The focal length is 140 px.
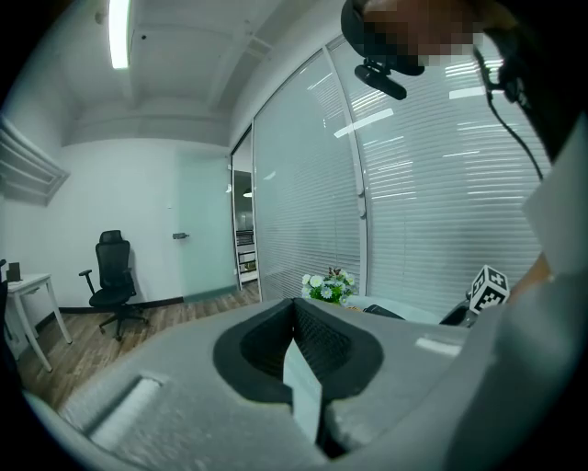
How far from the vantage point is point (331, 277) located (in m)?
0.456

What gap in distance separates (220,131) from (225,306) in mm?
2867

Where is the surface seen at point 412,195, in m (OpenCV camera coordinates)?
(0.461, -0.144, 0.440)

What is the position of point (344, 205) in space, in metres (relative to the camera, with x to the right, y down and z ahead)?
(0.248, -0.134, 0.667)

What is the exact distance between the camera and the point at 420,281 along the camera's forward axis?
0.428 metres

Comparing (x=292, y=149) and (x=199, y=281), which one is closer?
(x=292, y=149)

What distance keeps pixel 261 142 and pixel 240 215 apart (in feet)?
4.531

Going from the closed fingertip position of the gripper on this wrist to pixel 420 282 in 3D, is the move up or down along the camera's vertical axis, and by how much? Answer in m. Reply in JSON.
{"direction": "down", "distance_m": 0.151}

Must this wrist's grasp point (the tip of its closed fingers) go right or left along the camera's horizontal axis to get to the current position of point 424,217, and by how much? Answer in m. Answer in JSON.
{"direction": "right", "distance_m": 0.484}

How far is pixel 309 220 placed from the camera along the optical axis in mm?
851

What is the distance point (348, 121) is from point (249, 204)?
7.076ft

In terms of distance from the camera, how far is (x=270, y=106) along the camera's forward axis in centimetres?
109.6

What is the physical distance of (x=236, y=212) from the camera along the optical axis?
225.1 centimetres

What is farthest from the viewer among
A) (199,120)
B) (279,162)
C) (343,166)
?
(199,120)

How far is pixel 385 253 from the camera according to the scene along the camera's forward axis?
1.777ft

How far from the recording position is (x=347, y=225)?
661mm

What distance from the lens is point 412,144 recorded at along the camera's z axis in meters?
0.402

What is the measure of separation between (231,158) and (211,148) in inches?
15.06

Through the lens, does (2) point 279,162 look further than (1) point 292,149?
Yes

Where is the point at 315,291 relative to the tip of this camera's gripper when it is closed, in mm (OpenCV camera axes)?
(58, 131, 302)

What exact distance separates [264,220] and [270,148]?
656 mm

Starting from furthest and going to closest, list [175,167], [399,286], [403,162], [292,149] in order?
[175,167] > [292,149] > [399,286] > [403,162]

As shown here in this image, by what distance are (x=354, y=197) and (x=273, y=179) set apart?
729 mm

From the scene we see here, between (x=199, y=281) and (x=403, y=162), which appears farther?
(x=199, y=281)

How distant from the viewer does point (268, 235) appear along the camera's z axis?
4.036 ft

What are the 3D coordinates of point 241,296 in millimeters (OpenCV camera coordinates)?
(-840, 1016, 1997)

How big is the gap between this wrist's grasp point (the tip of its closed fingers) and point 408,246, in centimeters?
57.5
